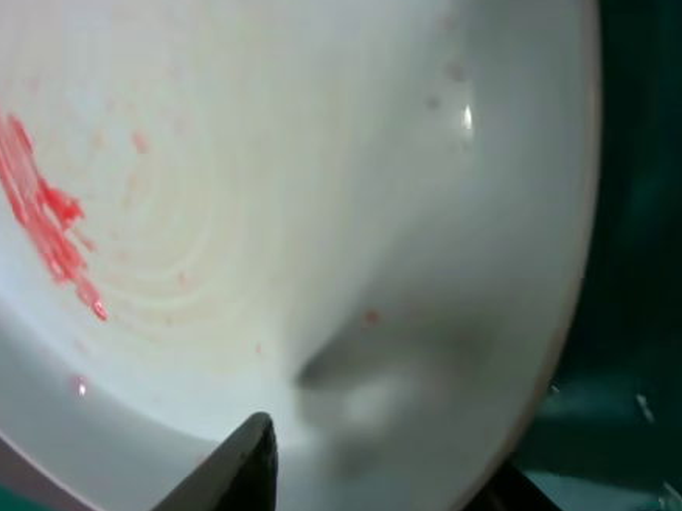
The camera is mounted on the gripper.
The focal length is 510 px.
[request] Starting from the current fingertip position, how should the arm move in the gripper frame to reach the white plate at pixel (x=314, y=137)? I need it in centimeters. No need to be exact.
[reply] left: 1 cm / up: 5 cm / forward: 2 cm
